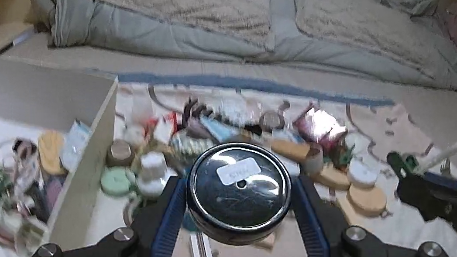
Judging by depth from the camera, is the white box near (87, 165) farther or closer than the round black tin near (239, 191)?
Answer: Farther.
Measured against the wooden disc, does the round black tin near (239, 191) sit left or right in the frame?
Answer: Right.
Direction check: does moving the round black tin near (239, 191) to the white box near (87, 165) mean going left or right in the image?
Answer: Left.
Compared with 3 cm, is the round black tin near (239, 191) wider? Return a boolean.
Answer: True
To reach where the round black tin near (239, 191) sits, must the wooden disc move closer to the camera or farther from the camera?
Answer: Closer.
